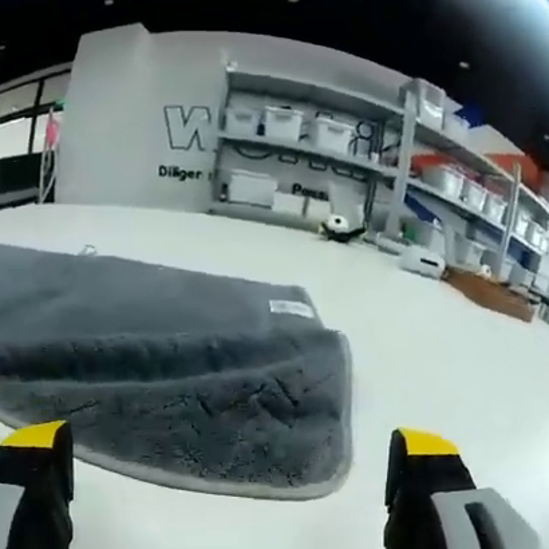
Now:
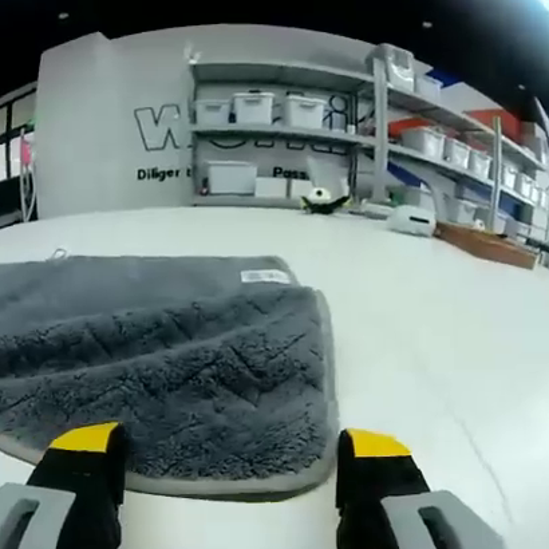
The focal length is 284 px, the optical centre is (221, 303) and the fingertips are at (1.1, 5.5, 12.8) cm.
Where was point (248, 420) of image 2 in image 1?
[285, 439]
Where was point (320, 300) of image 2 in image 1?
[345, 344]
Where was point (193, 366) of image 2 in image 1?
[243, 391]
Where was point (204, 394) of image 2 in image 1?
[251, 415]
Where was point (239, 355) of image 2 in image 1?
[281, 385]
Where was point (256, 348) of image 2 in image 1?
[295, 381]
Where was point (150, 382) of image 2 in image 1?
[206, 401]
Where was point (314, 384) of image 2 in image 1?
[336, 415]
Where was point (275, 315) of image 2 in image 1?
[310, 354]
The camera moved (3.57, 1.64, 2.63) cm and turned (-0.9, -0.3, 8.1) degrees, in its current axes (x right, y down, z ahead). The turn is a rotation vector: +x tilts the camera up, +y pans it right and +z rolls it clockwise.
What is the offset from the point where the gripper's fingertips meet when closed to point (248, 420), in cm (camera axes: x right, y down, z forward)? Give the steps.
In image 1: (285, 439)
Lens distortion: too large to triangulate
Depth by eye ≈ 12.2 cm
Right of the camera ≈ 1.2 cm
Down from the camera ≈ 5.4 cm
Offset = (right, down, depth) - fingertips = (1.2, 5.4, 12.2) - (1.1, 5.5, 12.8) = (0.1, -0.1, -0.6) cm
Between the fingers? yes
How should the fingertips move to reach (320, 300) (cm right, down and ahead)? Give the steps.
In image 1: (345, 344)
Lens distortion: too large to triangulate
Depth by eye ≈ 17.4 cm
Right of the camera ≈ 6.3 cm
Down from the camera ≈ -0.2 cm
Offset = (right, down, depth) - fingertips = (6.3, -0.2, 17.4) - (1.1, 5.5, 12.8) = (5.2, -5.7, 4.6) cm
Between the fingers? no
